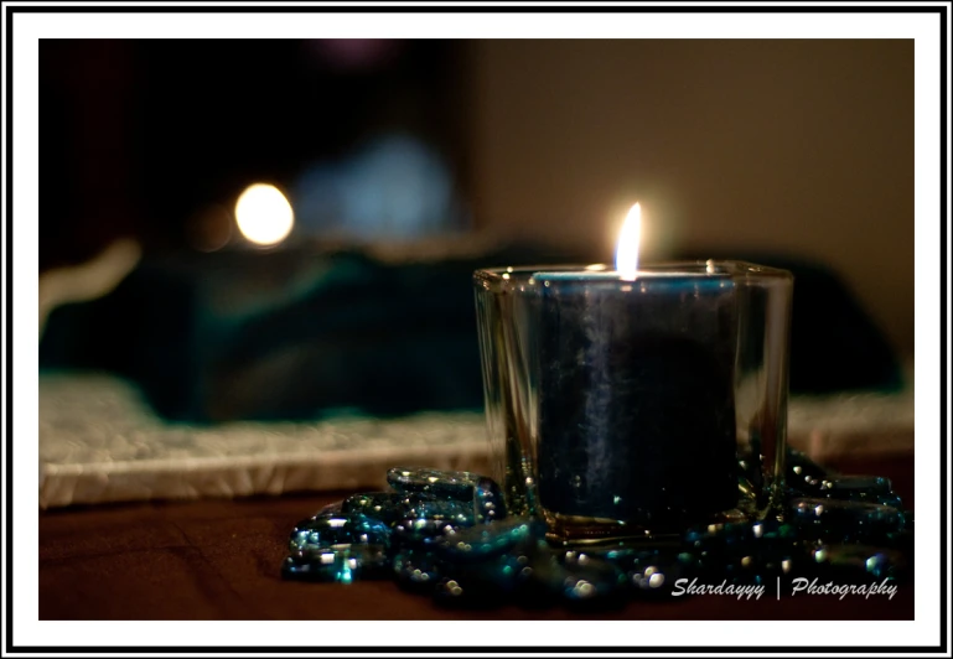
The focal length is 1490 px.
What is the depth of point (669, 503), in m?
0.331
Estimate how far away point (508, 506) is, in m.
0.363
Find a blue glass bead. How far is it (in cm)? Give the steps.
Position in the image: (490, 539)
Edges: (435, 550), (544, 527)
Size in pixels = sqrt((544 - 435)^2 + (550 - 527)^2) = 111 px
Actual size: about 2.4 cm
Depth = focal length * actual size / size in pixels = 1490 * 2.4 / 111 = 32.2 cm
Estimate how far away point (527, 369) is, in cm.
35.2
